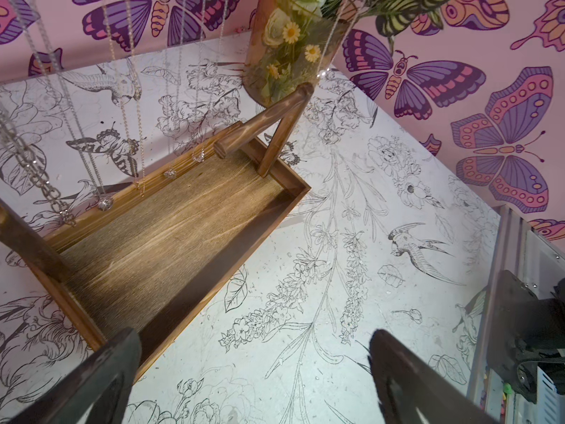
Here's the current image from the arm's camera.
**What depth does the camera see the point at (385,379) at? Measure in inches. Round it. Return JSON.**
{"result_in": 4}

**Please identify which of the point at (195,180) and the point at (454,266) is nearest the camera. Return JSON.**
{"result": "point at (195,180)"}

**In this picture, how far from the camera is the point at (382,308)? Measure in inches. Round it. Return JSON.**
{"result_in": 14}

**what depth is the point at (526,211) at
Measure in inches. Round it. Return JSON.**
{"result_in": 25}

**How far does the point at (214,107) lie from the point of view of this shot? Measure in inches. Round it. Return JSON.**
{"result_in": 16}

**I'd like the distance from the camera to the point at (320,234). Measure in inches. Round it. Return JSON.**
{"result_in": 15}

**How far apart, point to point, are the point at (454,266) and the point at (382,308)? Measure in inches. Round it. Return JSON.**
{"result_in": 8}

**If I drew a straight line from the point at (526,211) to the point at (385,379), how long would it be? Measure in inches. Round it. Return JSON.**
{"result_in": 29}

